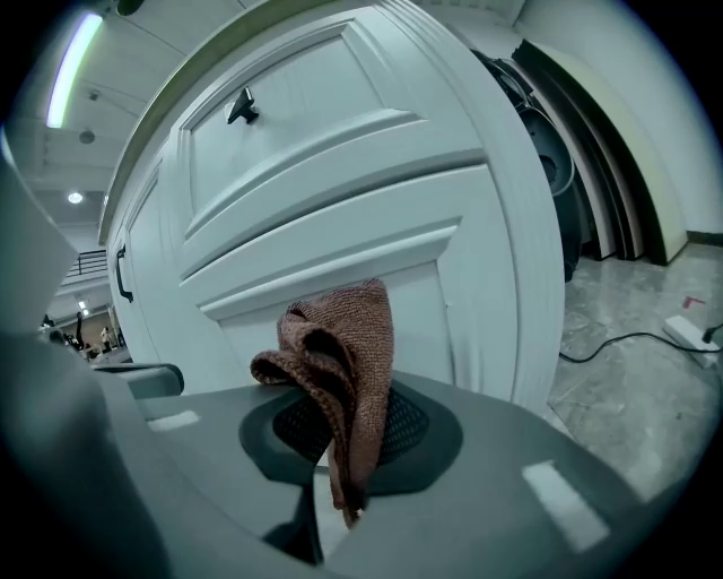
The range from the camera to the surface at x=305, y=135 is 94 millimetres.
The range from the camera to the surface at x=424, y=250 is 93 millimetres.
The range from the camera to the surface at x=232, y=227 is 110 millimetres.
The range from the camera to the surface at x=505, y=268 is 87 millimetres.
